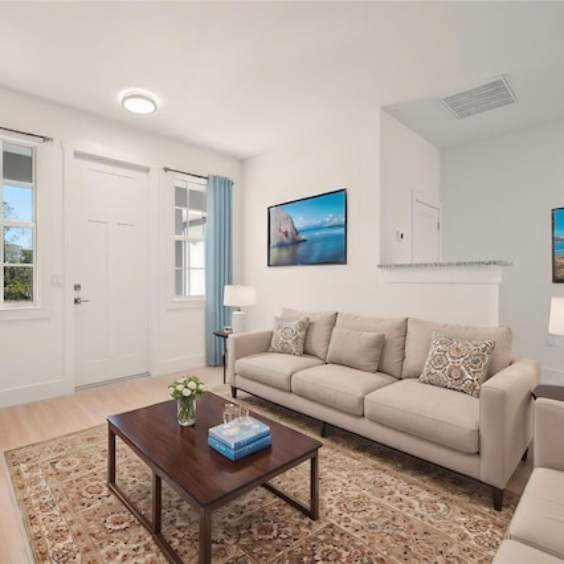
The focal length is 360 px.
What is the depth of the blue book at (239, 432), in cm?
175.1
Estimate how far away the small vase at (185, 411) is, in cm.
199.2
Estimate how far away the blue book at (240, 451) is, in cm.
170.7
